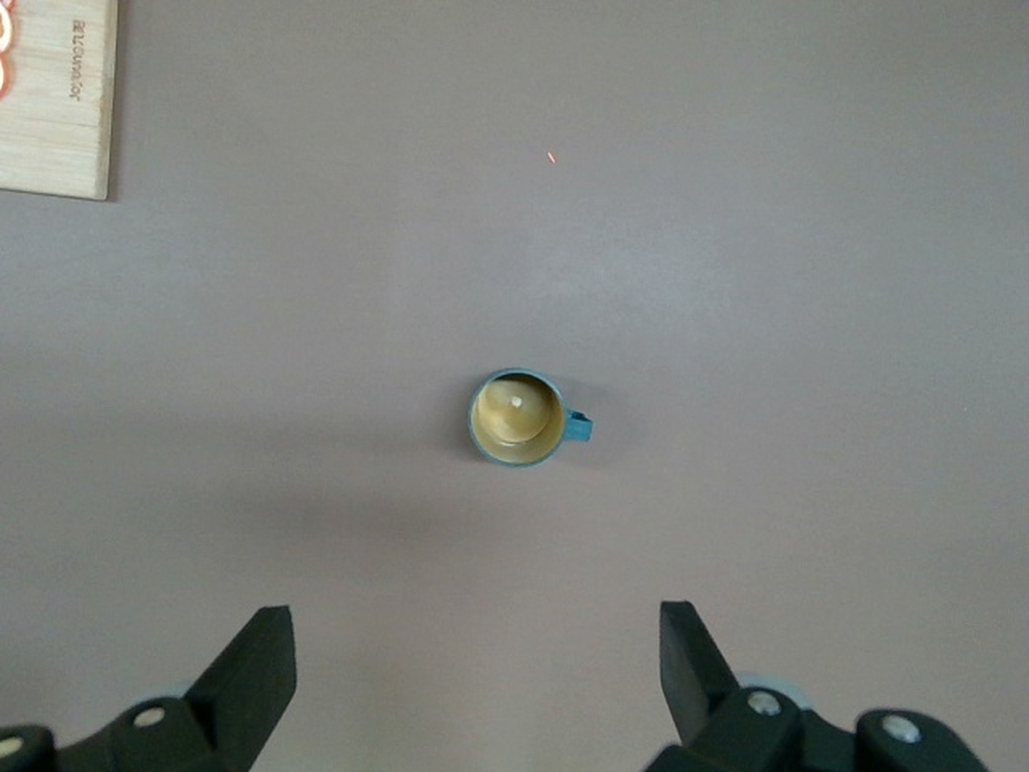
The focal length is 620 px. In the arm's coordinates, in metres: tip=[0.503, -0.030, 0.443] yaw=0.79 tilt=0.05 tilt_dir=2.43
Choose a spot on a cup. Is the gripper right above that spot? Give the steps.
Cup: at (520, 417)
Going straight down, the gripper lands at: (504, 420)
Error right in the picture ≈ 0.014 m
Error up in the picture ≈ 0.003 m
Picture right, in the arm's axes = (cos(yaw), sin(yaw)) = (cos(0.79), sin(0.79)) = (0.704, 0.710)
Picture up, in the arm's axes = (-sin(yaw), cos(yaw)) = (-0.710, 0.704)
Move = error right × picture right + error up × picture up = 0.014 × (0.704, 0.710) + 0.003 × (-0.710, 0.704) = (0.008, 0.012) m
Goal = tip + move = (0.503, -0.030) + (0.008, 0.012) = (0.511, -0.018) m
Length of the move = √(0.008² + 0.012²) = 0.014 m
Lined up (within 0.02 m)? 0.014 < 0.02, so yes
